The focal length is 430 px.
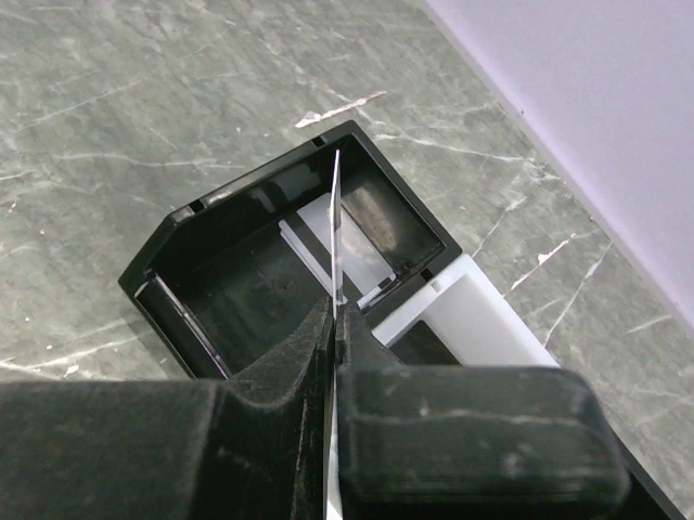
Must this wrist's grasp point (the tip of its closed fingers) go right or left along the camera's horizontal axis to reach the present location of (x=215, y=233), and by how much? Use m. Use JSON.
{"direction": "left", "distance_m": 0.088}

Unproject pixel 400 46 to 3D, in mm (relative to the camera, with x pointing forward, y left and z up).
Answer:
(447, -48, 222)

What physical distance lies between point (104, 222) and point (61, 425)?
0.310 meters

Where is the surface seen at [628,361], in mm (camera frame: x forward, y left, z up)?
(392, -254, -97)

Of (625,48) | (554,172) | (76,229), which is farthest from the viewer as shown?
(554,172)

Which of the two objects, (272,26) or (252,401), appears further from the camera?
(272,26)

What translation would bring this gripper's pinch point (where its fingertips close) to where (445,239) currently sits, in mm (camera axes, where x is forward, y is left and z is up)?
(133, -63, 28)

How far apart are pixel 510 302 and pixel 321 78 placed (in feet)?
0.883

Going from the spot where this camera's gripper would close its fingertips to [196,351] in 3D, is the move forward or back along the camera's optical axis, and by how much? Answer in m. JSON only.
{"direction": "forward", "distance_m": 0.100}

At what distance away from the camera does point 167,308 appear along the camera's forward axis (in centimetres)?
25.2

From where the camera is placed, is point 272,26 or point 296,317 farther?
point 272,26

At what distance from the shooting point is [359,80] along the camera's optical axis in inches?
16.28

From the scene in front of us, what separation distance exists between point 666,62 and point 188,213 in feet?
1.295

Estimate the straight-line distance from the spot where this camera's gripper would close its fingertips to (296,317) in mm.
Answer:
170

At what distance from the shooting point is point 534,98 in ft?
1.509

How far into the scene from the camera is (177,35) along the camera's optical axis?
14.56 inches

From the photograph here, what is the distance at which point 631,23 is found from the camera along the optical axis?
355 millimetres

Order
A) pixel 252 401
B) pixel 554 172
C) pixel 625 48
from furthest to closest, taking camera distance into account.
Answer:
pixel 554 172 > pixel 625 48 > pixel 252 401

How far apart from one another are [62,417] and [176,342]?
0.241 meters

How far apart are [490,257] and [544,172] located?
131mm

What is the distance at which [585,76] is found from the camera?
1.335 ft

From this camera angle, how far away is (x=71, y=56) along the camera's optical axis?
0.334m

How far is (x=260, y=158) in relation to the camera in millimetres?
352

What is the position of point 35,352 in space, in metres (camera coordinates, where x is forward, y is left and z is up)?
(0.260, 0.197, -0.059)

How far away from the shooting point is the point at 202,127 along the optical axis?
34.6 cm

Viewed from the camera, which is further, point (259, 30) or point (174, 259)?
point (259, 30)

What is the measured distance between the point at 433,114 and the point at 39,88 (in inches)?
13.18
